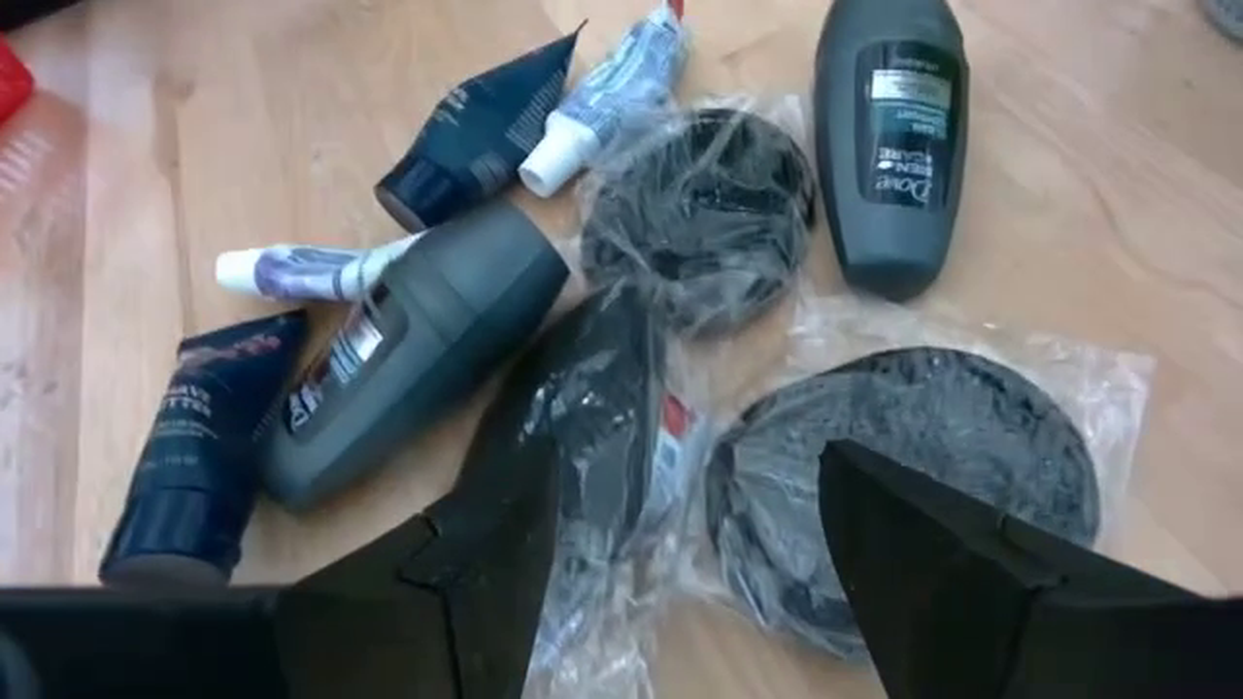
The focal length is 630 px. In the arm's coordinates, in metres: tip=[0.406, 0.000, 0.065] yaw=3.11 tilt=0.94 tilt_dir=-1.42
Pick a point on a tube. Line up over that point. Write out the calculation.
Tube: pixel (175, 546)
Spot straight below the gripper: (721, 547)
Gap right in the image ≈ -0.133 m
Gap up in the image ≈ -0.001 m
Image right, in the arm's axes = (cos(yaw), sin(yaw)) = (cos(3.11), sin(3.11)) = (-1.000, 0.032)
Image up, in the arm's axes = (-sin(yaw), cos(yaw)) = (-0.032, -1.000)
Move = gap right × image right + gap up × image up = -0.133 × (-1.000, 0.032) + (-0.001) × (-0.032, -1.000) = (0.133, -0.003) m
Target = tip + move = (0.406, 0.000) + (0.133, -0.003) = (0.539, -0.003) m
Distance to move = √(0.133² + (-0.003)²) = 0.133 m
Lined up before moving (within 0.02 m)? 0.133 ≥ 0.02, so no
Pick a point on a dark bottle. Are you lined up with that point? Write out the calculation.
Dark bottle: pixel (890, 61)
Spot straight below the gripper: (721, 547)
Gap right in the image ≈ 0.064 m
Gap up in the image ≈ 0.132 m
Image right, in the arm's axes = (cos(yaw), sin(yaw)) = (cos(3.11), sin(3.11)) = (-1.000, 0.032)
Image up, in the arm's axes = (-sin(yaw), cos(yaw)) = (-0.032, -1.000)
Move = gap right × image right + gap up × image up = 0.064 × (-1.000, 0.032) + 0.132 × (-0.032, -1.000) = (-0.068, -0.130) m
Target = tip + move = (0.406, 0.000) + (-0.068, -0.130) = (0.338, -0.130) m
Distance to move = √((-0.068)² + (-0.130)²) = 0.147 m
Lined up (within 0.02 m)? 0.147 ≥ 0.02, so no
